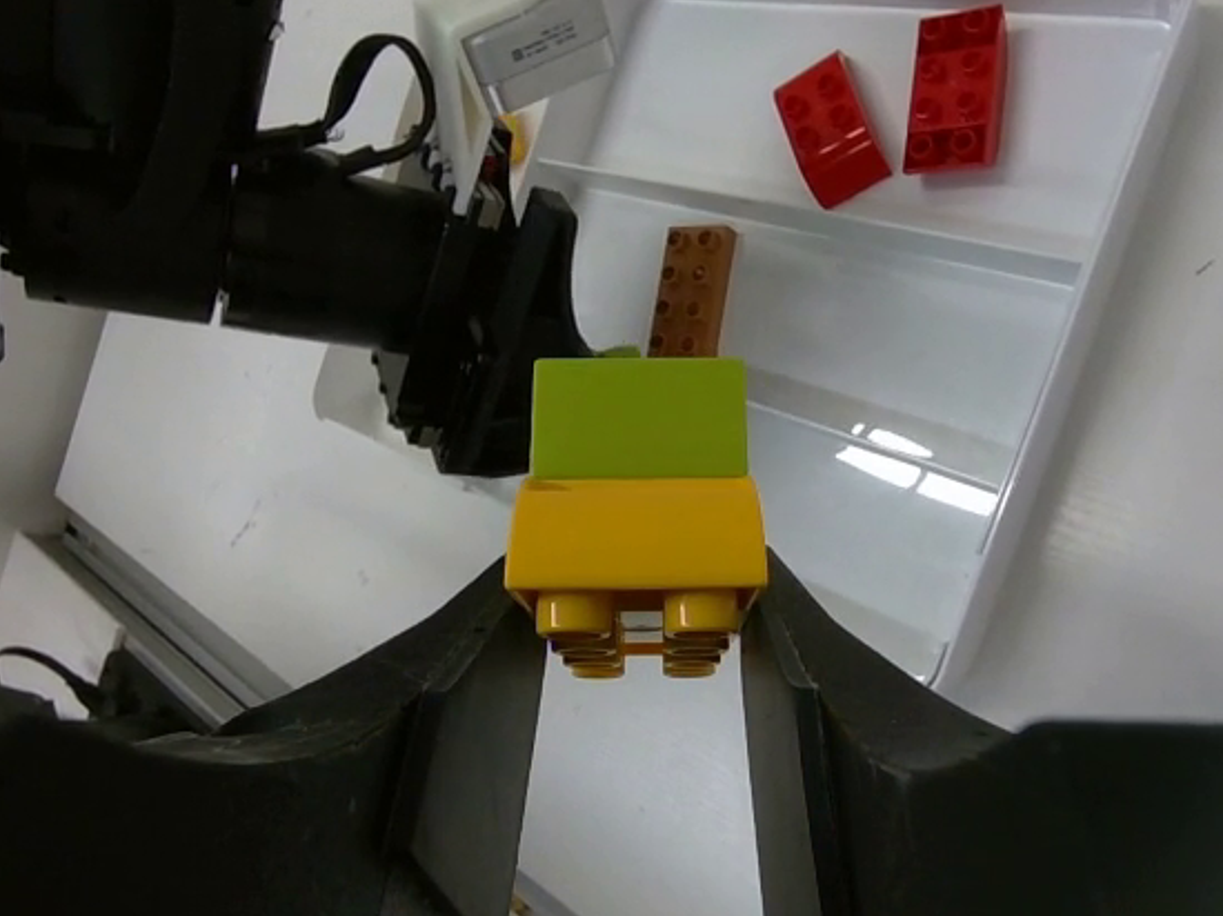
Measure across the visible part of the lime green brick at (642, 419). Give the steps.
Actual size ≈ 3.1 cm
Opposite edges: (534, 419), (746, 419)
Size in pixels = 746 − 534 = 212 px
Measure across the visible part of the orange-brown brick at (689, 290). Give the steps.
Actual size ≈ 3.2 cm
Opposite edges: (661, 286), (727, 297)
Size in pixels = √((727 − 661)² + (297 − 286)²) = 67 px
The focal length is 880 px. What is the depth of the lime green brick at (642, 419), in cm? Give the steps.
Distance from the camera = focal length × actual size ÷ size in pixels = 880 × 3.1 ÷ 212 = 12.9 cm
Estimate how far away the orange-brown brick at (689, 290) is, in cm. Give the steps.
Distance from the camera = focal length × actual size ÷ size in pixels = 880 × 3.2 ÷ 67 = 42.0 cm
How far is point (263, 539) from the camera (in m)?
0.556
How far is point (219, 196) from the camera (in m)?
0.238
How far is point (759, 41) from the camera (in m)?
0.401
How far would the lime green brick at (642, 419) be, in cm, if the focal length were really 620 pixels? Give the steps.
Distance from the camera = focal length × actual size ÷ size in pixels = 620 × 3.1 ÷ 212 = 9.1 cm
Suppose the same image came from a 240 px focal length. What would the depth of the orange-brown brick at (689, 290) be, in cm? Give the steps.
Distance from the camera = focal length × actual size ÷ size in pixels = 240 × 3.2 ÷ 67 = 11.5 cm
